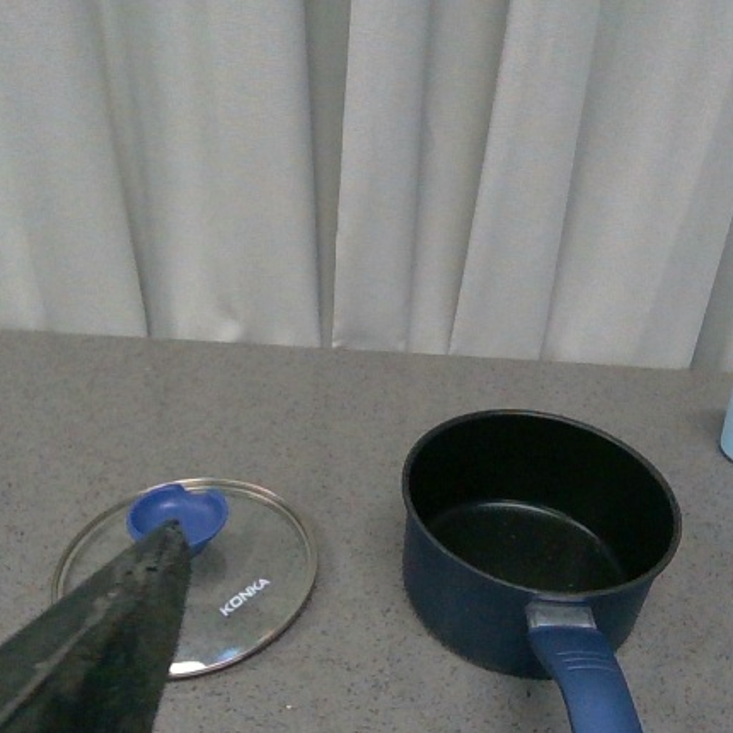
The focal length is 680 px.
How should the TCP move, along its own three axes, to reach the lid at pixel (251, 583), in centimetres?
10.6 left, then 25.3 down, then 25.8 forward
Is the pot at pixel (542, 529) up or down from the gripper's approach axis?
down
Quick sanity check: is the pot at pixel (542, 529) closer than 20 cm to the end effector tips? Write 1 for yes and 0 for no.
0
